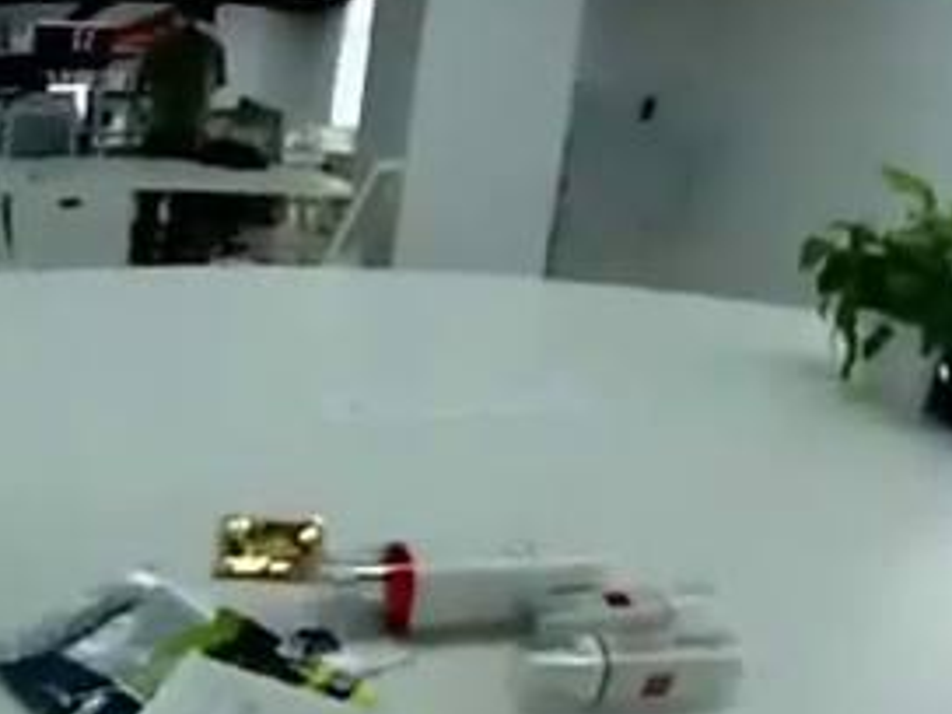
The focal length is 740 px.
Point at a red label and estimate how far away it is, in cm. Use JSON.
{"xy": [631, 670], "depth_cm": 34.1}
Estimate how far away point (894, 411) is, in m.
0.92
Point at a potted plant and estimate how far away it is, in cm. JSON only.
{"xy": [922, 281], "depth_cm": 82.7}
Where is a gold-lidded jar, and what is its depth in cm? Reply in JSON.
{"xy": [271, 540], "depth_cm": 45.3}
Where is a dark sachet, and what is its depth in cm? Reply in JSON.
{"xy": [117, 677], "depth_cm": 32.4}
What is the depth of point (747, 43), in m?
2.65
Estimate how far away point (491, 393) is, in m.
0.74
